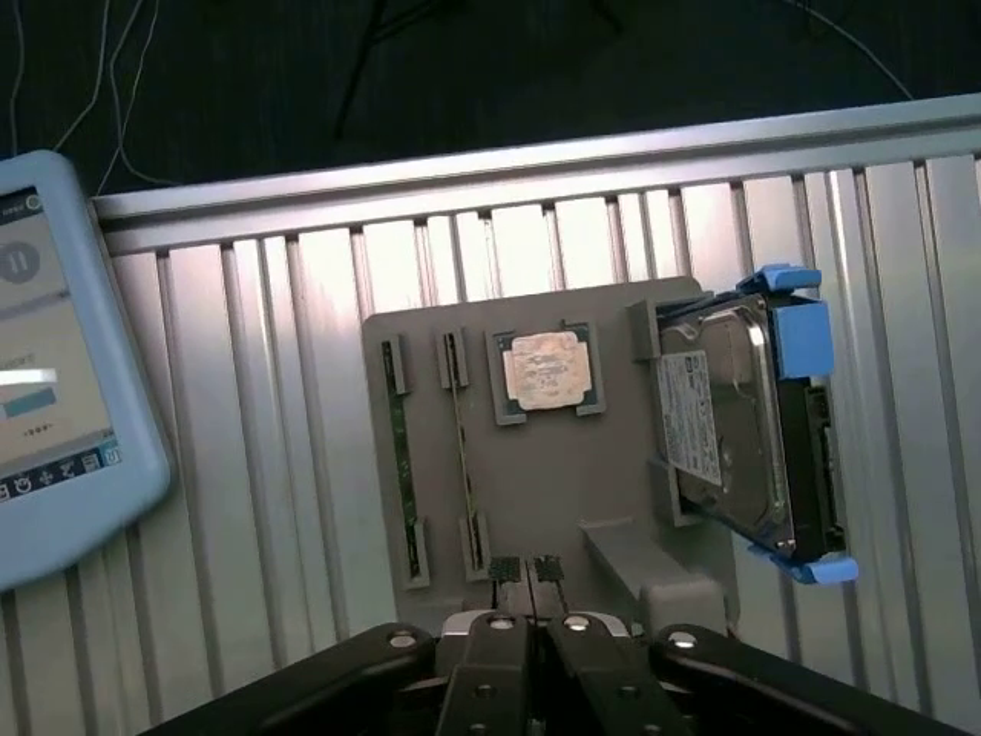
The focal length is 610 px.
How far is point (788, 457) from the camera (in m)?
0.22
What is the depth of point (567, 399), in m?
0.35
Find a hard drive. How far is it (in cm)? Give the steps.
Position in the image: (747, 356)
Edge pixels: (739, 289), (756, 545)
Apparent span = sqrt((756 - 739)^2 + (545 - 289)^2) = 257 px
True span: about 10.5 cm
Depth = focal length * true span / apparent span = 610 * 10.5 / 257 = 24.9 cm
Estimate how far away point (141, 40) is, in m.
1.21
